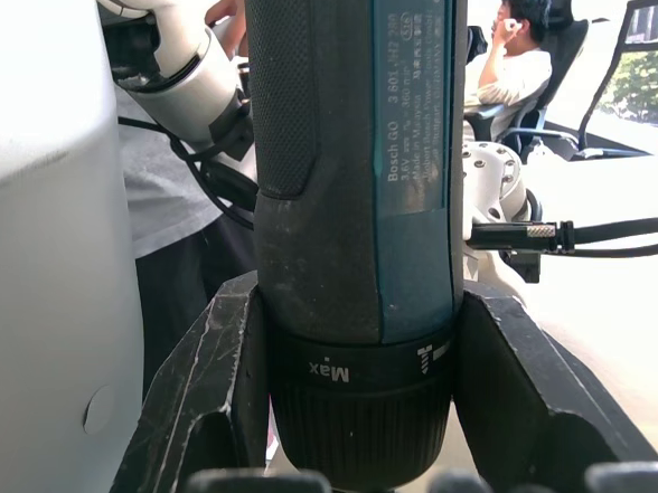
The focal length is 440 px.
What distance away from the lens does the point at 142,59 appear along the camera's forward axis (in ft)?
0.767

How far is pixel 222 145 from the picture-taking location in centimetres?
29.9

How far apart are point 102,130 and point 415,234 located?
0.469ft

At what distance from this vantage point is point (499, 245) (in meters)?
0.151

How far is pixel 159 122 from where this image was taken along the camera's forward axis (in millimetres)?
288

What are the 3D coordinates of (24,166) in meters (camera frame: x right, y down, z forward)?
(-0.086, -0.023, 0.122)

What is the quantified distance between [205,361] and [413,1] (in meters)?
0.059

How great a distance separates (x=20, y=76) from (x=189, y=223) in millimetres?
442

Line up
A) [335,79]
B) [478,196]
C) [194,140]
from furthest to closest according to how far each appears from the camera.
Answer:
[194,140] > [478,196] > [335,79]

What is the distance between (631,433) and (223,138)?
28.2 cm

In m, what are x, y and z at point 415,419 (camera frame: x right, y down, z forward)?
(0.016, 0.032, 0.081)

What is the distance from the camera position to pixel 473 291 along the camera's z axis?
0.081 meters

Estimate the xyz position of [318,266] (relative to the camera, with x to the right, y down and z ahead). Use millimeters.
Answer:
(-2, 3, 71)

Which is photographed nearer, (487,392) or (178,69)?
(487,392)

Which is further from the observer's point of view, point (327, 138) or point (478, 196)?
point (478, 196)

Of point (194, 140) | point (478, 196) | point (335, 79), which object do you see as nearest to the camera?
point (335, 79)

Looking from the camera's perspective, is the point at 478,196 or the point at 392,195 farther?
the point at 478,196

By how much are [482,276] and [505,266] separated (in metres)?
0.015

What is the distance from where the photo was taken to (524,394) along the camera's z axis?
0.202 feet

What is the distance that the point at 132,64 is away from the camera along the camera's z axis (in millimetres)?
234

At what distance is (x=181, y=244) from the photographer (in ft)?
1.887

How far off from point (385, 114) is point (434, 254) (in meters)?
0.024

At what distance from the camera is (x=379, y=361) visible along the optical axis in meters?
0.074
